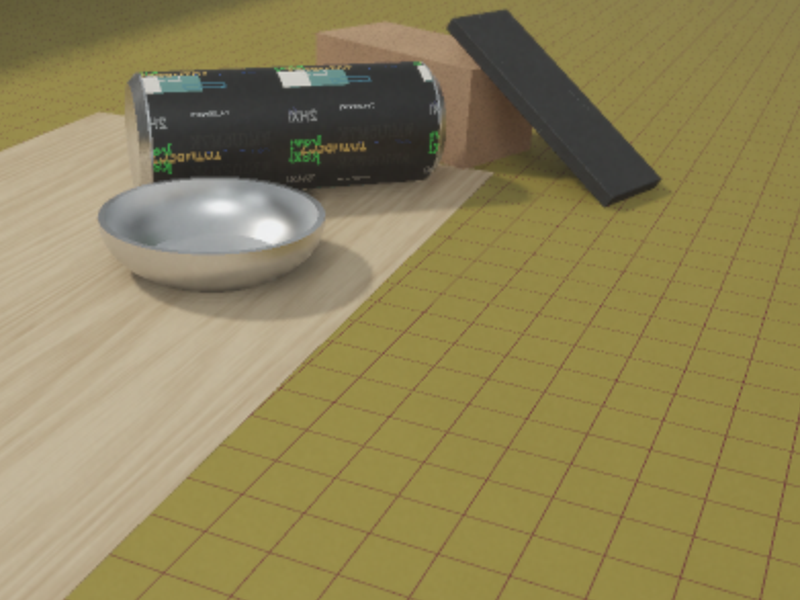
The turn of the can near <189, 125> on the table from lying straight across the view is 20°.
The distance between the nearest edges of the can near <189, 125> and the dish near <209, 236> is 1.4 cm.
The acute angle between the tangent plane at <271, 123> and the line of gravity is 22°.
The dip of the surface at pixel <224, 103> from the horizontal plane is 47°.
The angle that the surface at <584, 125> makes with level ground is 32°.
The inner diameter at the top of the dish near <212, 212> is 7.8 cm.
